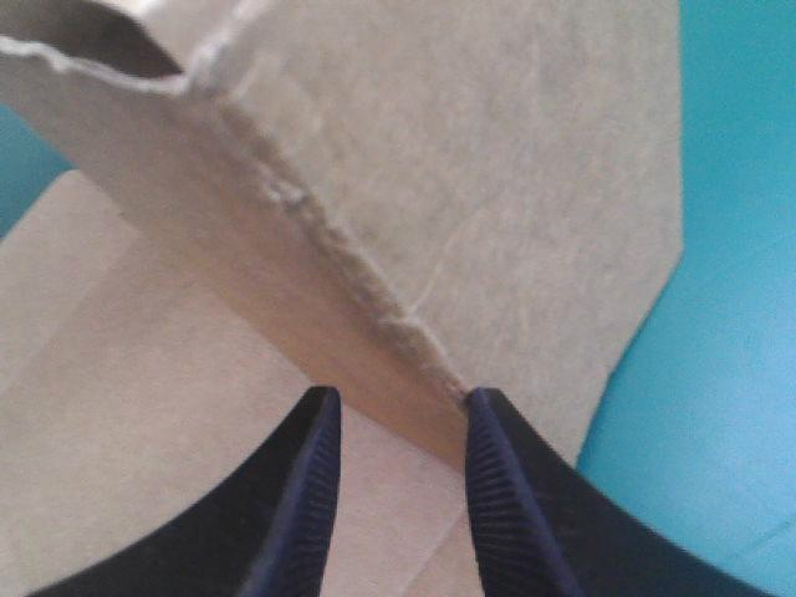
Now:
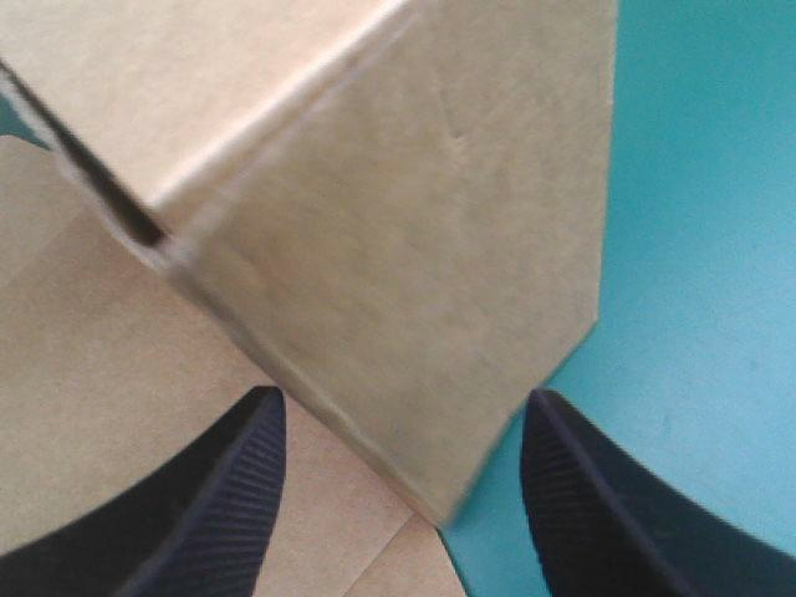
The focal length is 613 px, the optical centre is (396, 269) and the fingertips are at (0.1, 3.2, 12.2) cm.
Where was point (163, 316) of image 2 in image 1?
[220, 315]
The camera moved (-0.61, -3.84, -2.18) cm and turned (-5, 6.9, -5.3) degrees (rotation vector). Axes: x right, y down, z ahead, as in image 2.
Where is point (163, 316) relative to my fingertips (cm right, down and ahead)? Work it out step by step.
In image 1: (220, 315)
Lens distortion: small
Corrected for the turn = (220, 315) rotated by (5, -6.9, 5.3) degrees = (136, 242)
Parallax in y = 242 - 316 = -74 px
Pixels from centre = 242 - 269 = -27 px
Depth = (focal length * move down - pixels from centre * move ahead) / parallax = (613 * (-3.84) - (-27) * (-2.18)) / (-74) = (-2353.92 - 58.86) / (-74) = -2412.78 / (-74) = 32.6 cm
Right of the camera = (x - centre x) * depth / focal length = (163 - 396) * 32.6 / 613 = -12.4 cm
Down from the camera = (y - centre y) * depth / focal length = (316 - 269) * 32.6 / 613 = 2.5 cm
From the fingertips = (right, down, depth) - fingertips = (-12.4, 2.5, 32.6) - (0.1, 3.2, 12.2) = (-12.5, -0.7, 20.4) cm
Is that point where the fingertips would close? no
